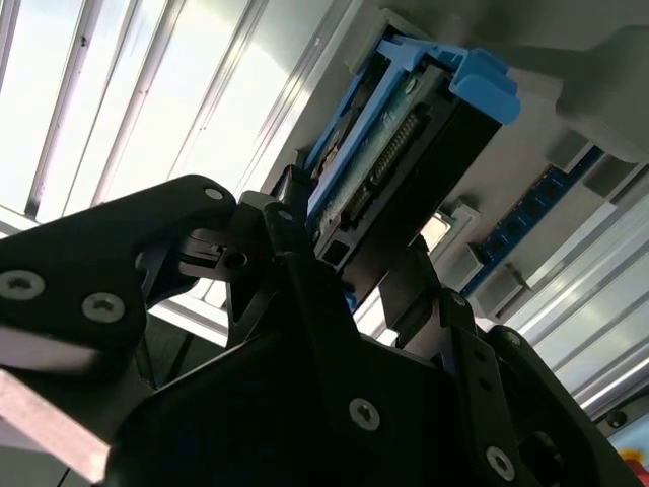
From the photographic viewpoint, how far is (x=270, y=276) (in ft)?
0.31

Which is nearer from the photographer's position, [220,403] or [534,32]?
[220,403]

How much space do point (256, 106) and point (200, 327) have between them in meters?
0.19

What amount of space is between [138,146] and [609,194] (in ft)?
1.00

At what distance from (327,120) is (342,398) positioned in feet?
0.69

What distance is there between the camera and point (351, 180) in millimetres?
134

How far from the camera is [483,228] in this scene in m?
0.28

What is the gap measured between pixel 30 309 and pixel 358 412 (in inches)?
2.03

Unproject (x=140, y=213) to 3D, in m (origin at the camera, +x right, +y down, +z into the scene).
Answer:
(-0.039, -0.006, 0.086)

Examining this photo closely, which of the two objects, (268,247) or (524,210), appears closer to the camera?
(268,247)

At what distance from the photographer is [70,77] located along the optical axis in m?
0.25

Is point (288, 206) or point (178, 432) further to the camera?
point (288, 206)

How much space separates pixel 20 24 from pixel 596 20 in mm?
331

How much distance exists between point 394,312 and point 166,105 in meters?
0.21

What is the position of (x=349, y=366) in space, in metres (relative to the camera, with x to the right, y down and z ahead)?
(0.005, 0.022, 0.071)

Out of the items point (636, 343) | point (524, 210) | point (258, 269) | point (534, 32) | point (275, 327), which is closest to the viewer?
point (275, 327)

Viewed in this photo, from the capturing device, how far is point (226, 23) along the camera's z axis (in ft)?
0.76

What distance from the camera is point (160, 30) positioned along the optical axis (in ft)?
0.77

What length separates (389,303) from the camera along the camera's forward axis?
0.13 metres

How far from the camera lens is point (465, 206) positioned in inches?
10.46

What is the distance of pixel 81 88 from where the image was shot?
25.1 centimetres

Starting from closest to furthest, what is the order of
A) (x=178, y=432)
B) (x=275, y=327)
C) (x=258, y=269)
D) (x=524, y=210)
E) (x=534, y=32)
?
(x=178, y=432), (x=275, y=327), (x=258, y=269), (x=534, y=32), (x=524, y=210)

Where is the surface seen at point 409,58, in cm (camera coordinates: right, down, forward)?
(2.7, -5.8, 12.6)
